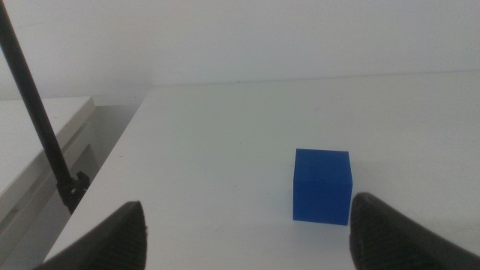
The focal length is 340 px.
Out of the thin black rod and the blue cube, the TCP is closer to the blue cube.
